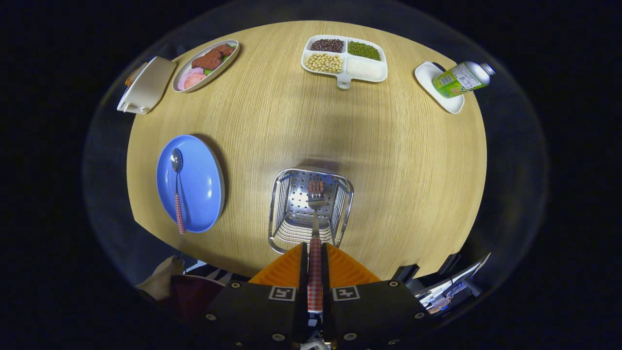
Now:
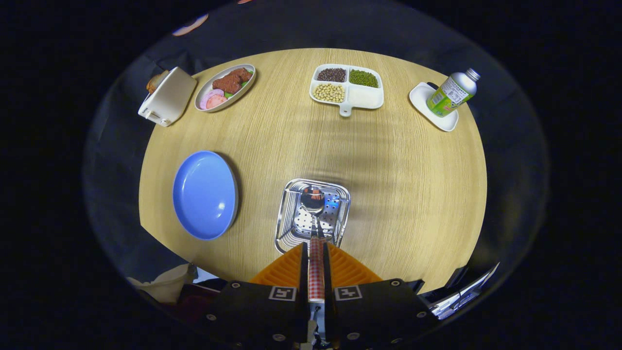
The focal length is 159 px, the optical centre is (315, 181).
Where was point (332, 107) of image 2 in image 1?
[328, 78]
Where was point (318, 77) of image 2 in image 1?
[311, 47]
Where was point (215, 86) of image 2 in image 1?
[194, 65]
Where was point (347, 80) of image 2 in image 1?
[345, 51]
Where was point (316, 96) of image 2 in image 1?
[309, 66]
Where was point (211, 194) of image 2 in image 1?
[196, 181]
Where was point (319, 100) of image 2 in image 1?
[313, 70]
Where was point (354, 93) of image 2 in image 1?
[354, 64]
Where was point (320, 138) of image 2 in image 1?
[314, 112]
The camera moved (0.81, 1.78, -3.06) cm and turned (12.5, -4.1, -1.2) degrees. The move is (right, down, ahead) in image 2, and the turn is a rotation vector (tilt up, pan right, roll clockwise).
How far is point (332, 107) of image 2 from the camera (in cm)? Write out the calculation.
Same point in image 1: (328, 78)
Lens distortion: too large to triangulate
Depth ≈ 28.5 cm
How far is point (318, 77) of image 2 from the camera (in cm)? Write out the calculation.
Same point in image 1: (311, 47)
Lens distortion: too large to triangulate
Depth ≈ 28.3 cm
